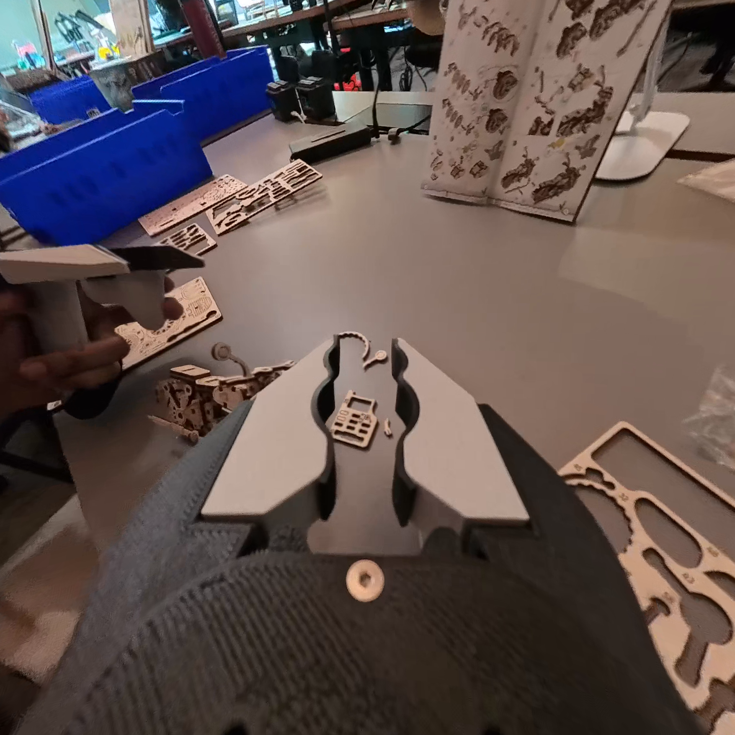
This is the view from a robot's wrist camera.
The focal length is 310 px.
Say whether the point at (x=37, y=386) sits closer to the lens than the point at (x=409, y=185) does.
A) No B) Yes
B
whats closer to the camera the point at (x=244, y=302) or the point at (x=497, y=271)
A) the point at (x=497, y=271) B) the point at (x=244, y=302)
A
Camera distance of the point at (x=131, y=390)?
A) 5.1 inches B) 2.4 inches C) 10.5 inches
C
Depth of the point at (x=672, y=13) from the viewer?
A) 31.8 inches B) 52.9 inches
B
How far does the point at (x=672, y=13) sit from the point at (x=237, y=355)?
A) 93.1 inches B) 58.5 inches
A
Give me the range from the camera to the point at (x=237, y=355).
A) 5.8 inches B) 10.5 inches
B
